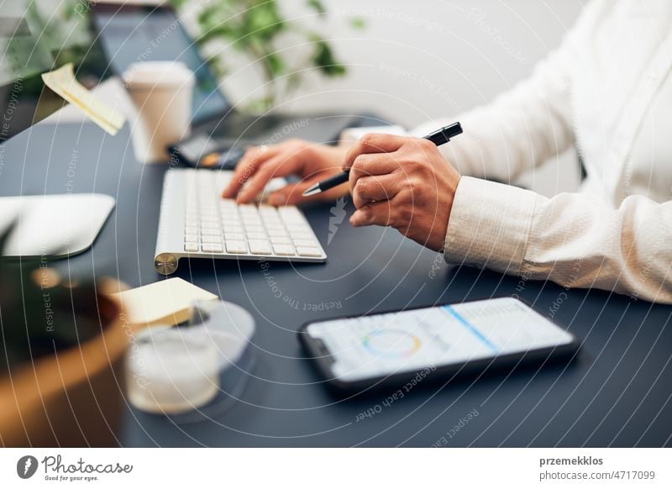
The white object on desk seen at (187, 360) has a width of 5 centimetres.
Weighing the white keyboard seen at (226, 223) against the yellow sticky note seen at (161, 302) for camera distance, the nearer is the yellow sticky note.
Between the black pen seen at (345, 175) and the smartphone seen at (433, 343), the distance is 18 centimetres.
The span of the black pen seen at (345, 175) along its longest direction is 14 centimetres.
distance from the yellow sticky note seen at (161, 302) to the white object on desk seen at (187, 360) is roughly 6 centimetres
